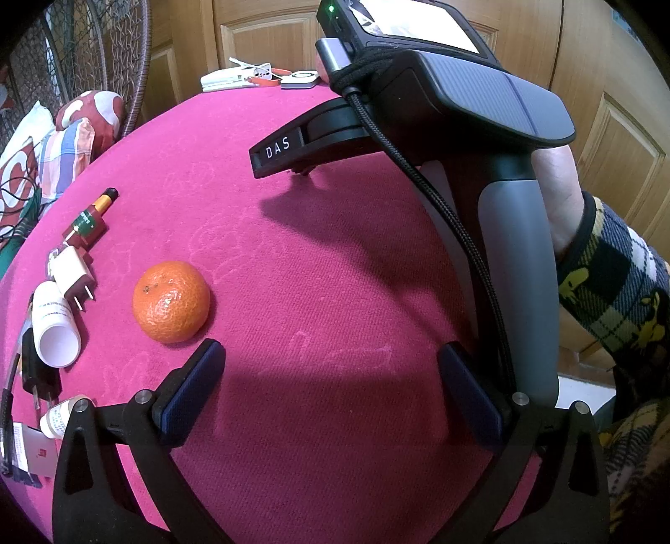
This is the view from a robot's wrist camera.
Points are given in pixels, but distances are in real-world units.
Between the spot at column 280, row 180 and the spot at column 319, row 448, the distance is 17.9 cm.
Measured from the camera, the spot at column 511, row 134 is 5.1 cm away.
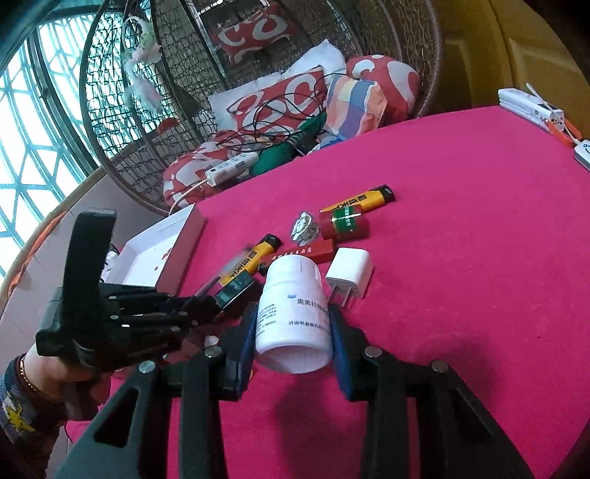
Between the spot at column 252, row 79 and the spot at column 346, row 238, the distance is 94.4 cm.
Measured from the camera, the spot at column 334, row 156 is 33.9 cm away.
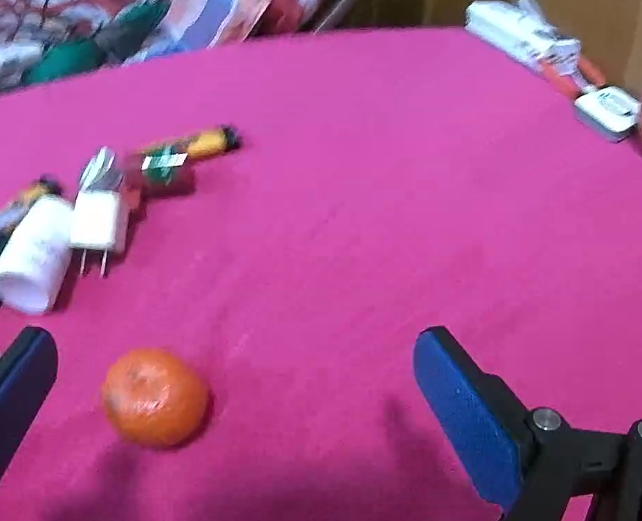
Between the spot at column 181, row 149 and the spot at column 472, row 378, the distance is 21.6 cm.
Measured from the camera, the spot at column 243, row 454 is 15.5 cm away.
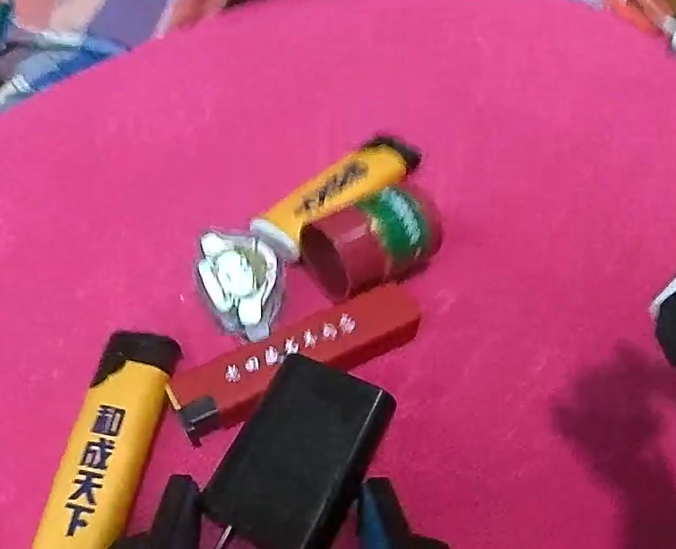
Between the spot at column 350, row 485 and the spot at column 63, row 398, the distance is 9.9 cm.
Measured from the camera, the spot at column 374, row 96 is 27.7 cm away.
